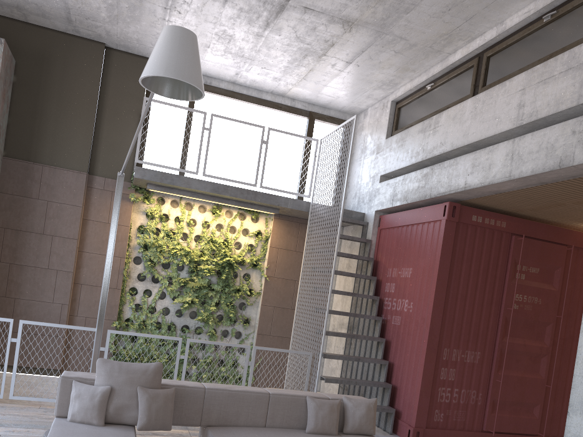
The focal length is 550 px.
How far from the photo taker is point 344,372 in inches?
340

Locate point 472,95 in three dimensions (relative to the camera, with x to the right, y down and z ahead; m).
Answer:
(2.20, -1.47, 6.95)

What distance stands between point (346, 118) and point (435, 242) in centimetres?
386

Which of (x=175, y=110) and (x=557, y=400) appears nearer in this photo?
(x=557, y=400)

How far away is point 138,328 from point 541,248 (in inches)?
242

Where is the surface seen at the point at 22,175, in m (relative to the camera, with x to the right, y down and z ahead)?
(-3.96, -0.62, 8.28)

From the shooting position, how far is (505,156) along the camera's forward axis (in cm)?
594

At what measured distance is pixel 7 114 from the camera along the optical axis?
8.29 meters

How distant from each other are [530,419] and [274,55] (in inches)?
246

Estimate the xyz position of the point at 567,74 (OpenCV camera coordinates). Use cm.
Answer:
(257, -132, 534)

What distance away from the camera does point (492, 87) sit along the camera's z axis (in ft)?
21.2

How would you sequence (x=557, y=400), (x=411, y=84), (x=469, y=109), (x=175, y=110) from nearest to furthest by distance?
(x=469, y=109) < (x=557, y=400) < (x=411, y=84) < (x=175, y=110)

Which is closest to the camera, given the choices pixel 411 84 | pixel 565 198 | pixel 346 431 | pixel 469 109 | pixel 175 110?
pixel 346 431

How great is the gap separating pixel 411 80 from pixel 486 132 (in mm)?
2387

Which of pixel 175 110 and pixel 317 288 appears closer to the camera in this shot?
pixel 317 288

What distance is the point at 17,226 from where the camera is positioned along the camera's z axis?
26.8 feet

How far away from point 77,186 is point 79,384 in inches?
184

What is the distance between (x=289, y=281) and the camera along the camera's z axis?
9.45 meters

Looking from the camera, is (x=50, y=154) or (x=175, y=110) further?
(x=175, y=110)

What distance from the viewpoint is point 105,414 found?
436 centimetres

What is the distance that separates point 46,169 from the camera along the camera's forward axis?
27.5 feet

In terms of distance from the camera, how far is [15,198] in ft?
26.9

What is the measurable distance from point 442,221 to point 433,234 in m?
0.25
